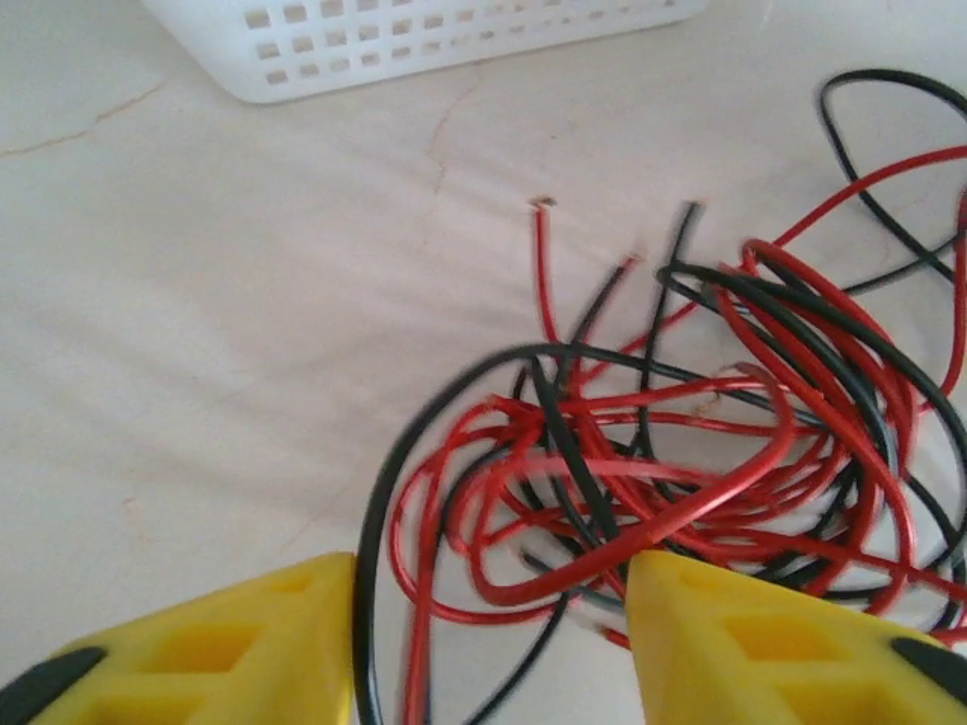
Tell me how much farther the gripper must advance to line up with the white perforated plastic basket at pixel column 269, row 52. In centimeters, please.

Still 13.5cm.

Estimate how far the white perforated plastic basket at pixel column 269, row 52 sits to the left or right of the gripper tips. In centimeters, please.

6.9cm to the left or so.

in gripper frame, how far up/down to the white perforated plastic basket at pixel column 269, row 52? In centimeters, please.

Go 7.9cm up.

